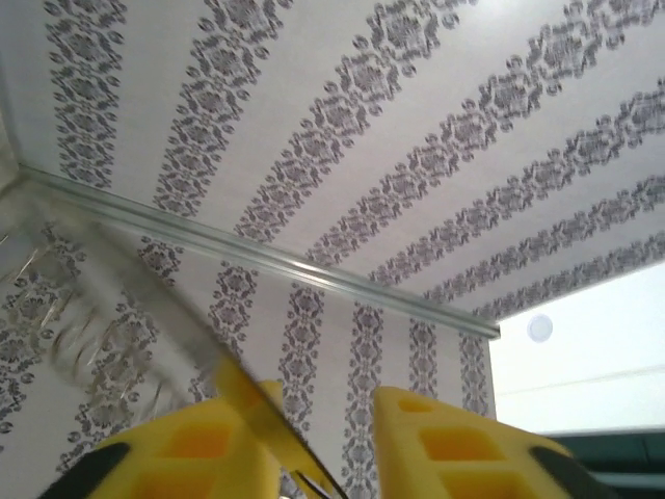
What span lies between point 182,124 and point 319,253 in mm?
334

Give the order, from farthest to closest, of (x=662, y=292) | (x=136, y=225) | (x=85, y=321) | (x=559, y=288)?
(x=662, y=292) > (x=559, y=288) > (x=136, y=225) > (x=85, y=321)

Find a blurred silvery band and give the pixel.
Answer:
(136,301)

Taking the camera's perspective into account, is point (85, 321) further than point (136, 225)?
No

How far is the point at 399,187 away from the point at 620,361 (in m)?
1.730

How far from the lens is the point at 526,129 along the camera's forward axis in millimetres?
456

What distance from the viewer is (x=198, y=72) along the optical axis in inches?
16.98

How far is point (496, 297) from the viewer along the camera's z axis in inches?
32.91

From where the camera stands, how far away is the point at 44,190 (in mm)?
608

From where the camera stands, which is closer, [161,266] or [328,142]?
[328,142]

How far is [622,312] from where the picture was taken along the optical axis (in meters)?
1.762

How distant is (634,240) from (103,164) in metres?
0.799

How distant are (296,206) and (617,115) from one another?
16.25 inches

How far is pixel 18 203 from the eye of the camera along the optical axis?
1.972ft

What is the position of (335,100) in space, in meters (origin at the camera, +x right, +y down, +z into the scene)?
(0.011, -0.168, 0.449)

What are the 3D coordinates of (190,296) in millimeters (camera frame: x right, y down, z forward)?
(-221, 72, 669)

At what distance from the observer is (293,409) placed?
2.208 ft

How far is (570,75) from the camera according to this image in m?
0.393
